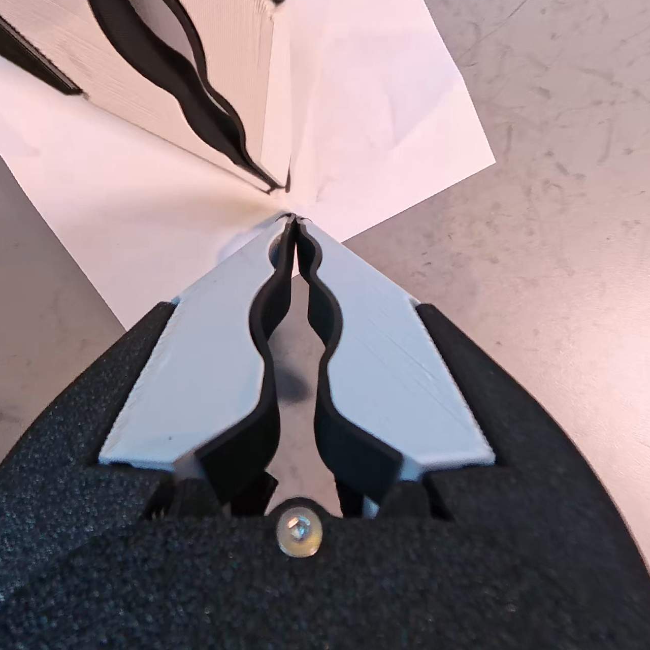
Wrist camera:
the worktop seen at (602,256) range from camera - 153 mm
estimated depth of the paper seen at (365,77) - 137 mm
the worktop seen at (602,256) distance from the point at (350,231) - 91 mm
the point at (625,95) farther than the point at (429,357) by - 54 mm
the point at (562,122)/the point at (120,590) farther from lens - The point at (562,122)
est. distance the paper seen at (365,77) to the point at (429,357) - 109 mm
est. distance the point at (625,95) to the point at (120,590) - 192 mm
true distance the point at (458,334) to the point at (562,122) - 105 mm
